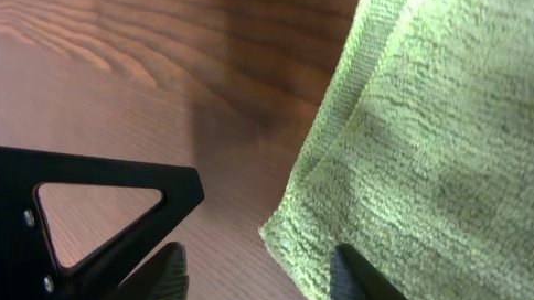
* **fingertips to the cloth at (x=458, y=107):** 0.082 m
